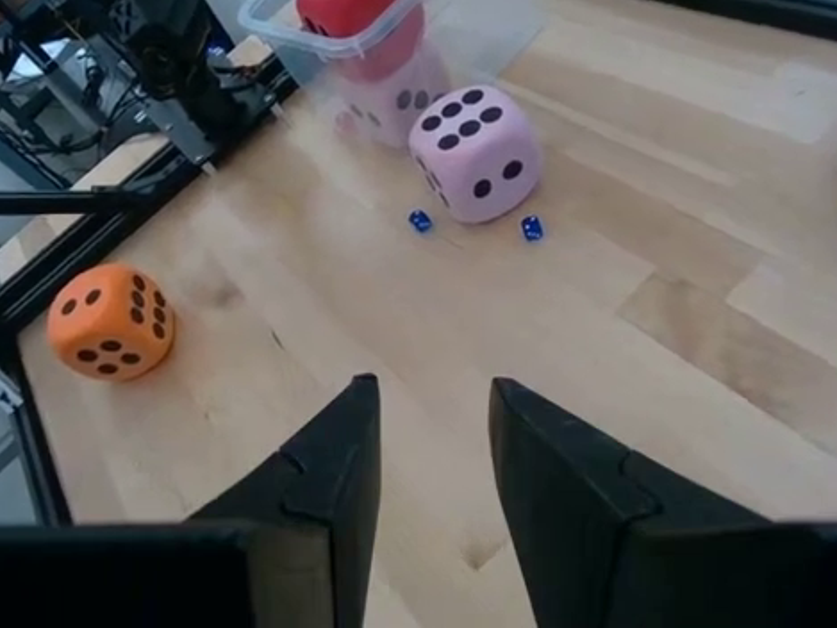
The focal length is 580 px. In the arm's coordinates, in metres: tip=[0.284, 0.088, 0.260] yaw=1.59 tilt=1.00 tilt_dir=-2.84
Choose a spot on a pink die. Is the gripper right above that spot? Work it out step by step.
Pink die: at (473, 145)
Where the gripper would land: (604, 587)
Offset right in the picture ≈ -0.026 m
Offset up in the picture ≈ 0.289 m
Picture right, in the arm's axes = (cos(yaw), sin(yaw)) = (cos(1.59), sin(1.59)) = (-0.019, 1.000)
Picture up, in the arm's axes = (-sin(yaw), cos(yaw)) = (-1.000, -0.019)
Move = offset right × picture right + offset up × picture up = -0.026 × (-0.019, 1.000) + 0.289 × (-1.000, -0.019) = (-0.289, -0.031) m
Target = tip + move = (0.284, 0.088) + (-0.289, -0.031) = (-0.005, 0.057) m
Distance to move = √((-0.289)² + (-0.031)²) = 0.291 m
Lined up (within 0.02 m)? 0.291 ≥ 0.02, so no
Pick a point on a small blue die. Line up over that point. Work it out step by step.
Small blue die: at (418, 218)
Where the gripper would land: (604, 587)
Offset right in the picture ≈ -0.095 m
Offset up in the picture ≈ 0.293 m
Picture right, in the arm's axes = (cos(yaw), sin(yaw)) = (cos(1.59), sin(1.59)) = (-0.019, 1.000)
Picture up, in the arm's axes = (-sin(yaw), cos(yaw)) = (-1.000, -0.019)
Move = offset right × picture right + offset up × picture up = -0.095 × (-0.019, 1.000) + 0.293 × (-1.000, -0.019) = (-0.291, -0.101) m
Target = tip + move = (0.284, 0.088) + (-0.291, -0.101) = (-0.007, -0.013) m
Distance to move = √((-0.291)² + (-0.101)²) = 0.308 m
Lined up before the move (within 0.02 m)? 0.308 ≥ 0.02, so no
